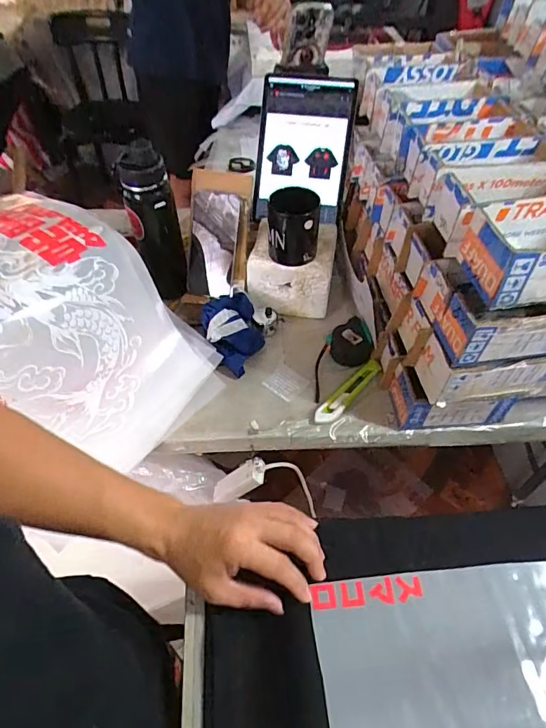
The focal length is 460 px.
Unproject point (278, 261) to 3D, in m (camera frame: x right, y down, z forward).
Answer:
(0.010, -0.170, 0.759)

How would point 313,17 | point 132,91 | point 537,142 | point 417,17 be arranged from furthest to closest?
point 132,91, point 417,17, point 313,17, point 537,142

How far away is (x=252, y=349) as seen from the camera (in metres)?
0.740

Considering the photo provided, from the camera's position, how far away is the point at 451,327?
0.554 meters

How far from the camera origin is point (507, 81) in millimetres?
715

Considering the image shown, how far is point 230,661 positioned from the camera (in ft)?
1.342

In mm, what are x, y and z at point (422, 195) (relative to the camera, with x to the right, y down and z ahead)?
(207, -234, 635)

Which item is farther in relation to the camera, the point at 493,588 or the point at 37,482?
the point at 493,588

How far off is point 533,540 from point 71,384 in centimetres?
58.0

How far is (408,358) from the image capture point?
2.125 ft

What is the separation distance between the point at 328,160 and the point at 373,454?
0.976m

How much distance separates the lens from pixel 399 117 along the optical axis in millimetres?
664

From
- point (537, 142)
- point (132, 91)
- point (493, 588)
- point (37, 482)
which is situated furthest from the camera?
point (132, 91)

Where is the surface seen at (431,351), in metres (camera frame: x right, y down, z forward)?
(0.213, -0.017, 0.615)

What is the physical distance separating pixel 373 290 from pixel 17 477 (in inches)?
23.12

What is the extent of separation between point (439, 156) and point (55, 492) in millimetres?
581

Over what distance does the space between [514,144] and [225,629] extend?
66.6 cm

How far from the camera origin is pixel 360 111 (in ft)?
2.640

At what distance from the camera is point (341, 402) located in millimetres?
705

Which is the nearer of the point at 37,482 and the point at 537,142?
the point at 37,482

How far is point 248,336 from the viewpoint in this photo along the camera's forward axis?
733 millimetres

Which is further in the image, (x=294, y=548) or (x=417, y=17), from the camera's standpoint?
(x=417, y=17)

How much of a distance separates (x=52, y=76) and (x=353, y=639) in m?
2.502
